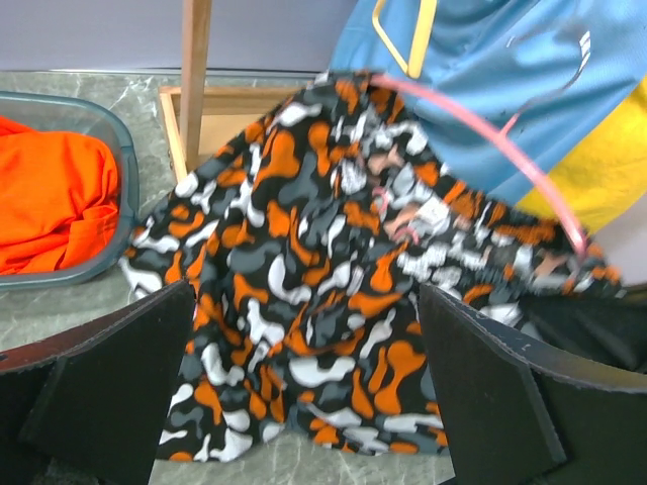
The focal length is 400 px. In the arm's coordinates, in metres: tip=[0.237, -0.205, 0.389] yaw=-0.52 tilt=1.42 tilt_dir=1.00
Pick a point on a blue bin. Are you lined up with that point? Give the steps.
Blue bin: pixel (119, 152)
Where the gripper would land if it went straight down: (212, 408)
Gap right in the picture ≈ -0.160 m
Gap up in the picture ≈ 0.283 m
Picture right, in the arm's axes = (cos(yaw), sin(yaw)) = (cos(-0.52), sin(-0.52)) = (0.868, -0.497)
Picture up, in the arm's axes = (-sin(yaw), cos(yaw)) = (0.497, 0.868)
Move = gap right × picture right + gap up × picture up = -0.160 × (0.868, -0.497) + 0.283 × (0.497, 0.868) = (0.002, 0.325) m
New position = tip + move = (0.237, -0.205) + (0.002, 0.325) = (0.239, 0.120) m
Distance to move = √(0.002² + 0.325²) = 0.325 m
Lined up (within 0.02 m)? 0.325 ≥ 0.02, so no
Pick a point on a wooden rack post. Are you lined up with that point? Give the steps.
Wooden rack post: pixel (195, 61)
Where the gripper would land if it went straight down: (212, 408)
Gap right in the picture ≈ -0.082 m
Gap up in the picture ≈ 0.304 m
Picture right, in the arm's axes = (cos(yaw), sin(yaw)) = (cos(-0.52), sin(-0.52)) = (0.868, -0.497)
Picture up, in the arm's axes = (-sin(yaw), cos(yaw)) = (0.497, 0.868)
Move = gap right × picture right + gap up × picture up = -0.082 × (0.868, -0.497) + 0.304 × (0.497, 0.868) = (0.080, 0.305) m
New position = tip + move = (0.237, -0.205) + (0.080, 0.305) = (0.317, 0.100) m
Distance to move = √(0.080² + 0.305²) = 0.315 m
Lined up (within 0.02 m)? 0.315 ≥ 0.02, so no
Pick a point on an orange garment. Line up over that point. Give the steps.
Orange garment: pixel (51, 202)
Where the gripper would land if it went straight down: (212, 408)
Gap right in the picture ≈ -0.207 m
Gap up in the picture ≈ 0.192 m
Picture right, in the arm's axes = (cos(yaw), sin(yaw)) = (cos(-0.52), sin(-0.52)) = (0.868, -0.497)
Picture up, in the arm's axes = (-sin(yaw), cos(yaw)) = (0.497, 0.868)
Move = gap right × picture right + gap up × picture up = -0.207 × (0.868, -0.497) + 0.192 × (0.497, 0.868) = (-0.084, 0.270) m
New position = tip + move = (0.237, -0.205) + (-0.084, 0.270) = (0.153, 0.065) m
Distance to move = √((-0.084)² + 0.270²) = 0.283 m
Lined up before moving (within 0.02 m)? 0.283 ≥ 0.02, so no
